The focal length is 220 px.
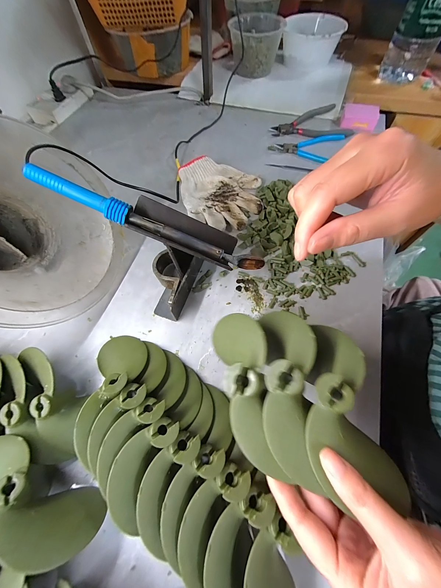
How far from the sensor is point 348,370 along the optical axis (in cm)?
19.1

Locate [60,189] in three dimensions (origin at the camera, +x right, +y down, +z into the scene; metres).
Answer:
(-0.175, -0.114, 0.242)

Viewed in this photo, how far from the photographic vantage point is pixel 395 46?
0.547 metres

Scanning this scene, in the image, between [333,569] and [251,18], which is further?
[251,18]

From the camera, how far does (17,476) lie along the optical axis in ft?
0.645

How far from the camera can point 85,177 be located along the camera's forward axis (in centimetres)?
29.8

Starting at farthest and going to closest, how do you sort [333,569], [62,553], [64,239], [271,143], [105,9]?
[105,9] > [271,143] > [64,239] > [62,553] > [333,569]

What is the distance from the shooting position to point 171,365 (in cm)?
28.2

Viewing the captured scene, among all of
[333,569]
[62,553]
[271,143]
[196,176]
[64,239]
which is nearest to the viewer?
[333,569]

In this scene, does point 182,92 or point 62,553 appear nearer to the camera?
point 62,553

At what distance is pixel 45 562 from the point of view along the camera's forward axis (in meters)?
0.174

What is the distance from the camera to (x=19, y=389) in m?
0.243

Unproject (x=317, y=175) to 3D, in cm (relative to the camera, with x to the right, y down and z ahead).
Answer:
(7.0, -8.5, 15.9)

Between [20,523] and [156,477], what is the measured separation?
0.366 ft

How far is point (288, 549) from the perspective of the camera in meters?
0.167

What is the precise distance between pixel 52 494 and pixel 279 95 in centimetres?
88.6

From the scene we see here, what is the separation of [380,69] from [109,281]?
89.6cm

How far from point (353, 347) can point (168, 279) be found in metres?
0.235

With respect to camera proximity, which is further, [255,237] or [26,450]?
[255,237]

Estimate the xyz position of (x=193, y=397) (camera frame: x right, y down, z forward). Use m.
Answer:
(-0.031, 0.119, 0.256)

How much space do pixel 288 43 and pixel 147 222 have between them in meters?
0.719

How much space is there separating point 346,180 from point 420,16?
2.384 feet

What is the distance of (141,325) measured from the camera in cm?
32.0
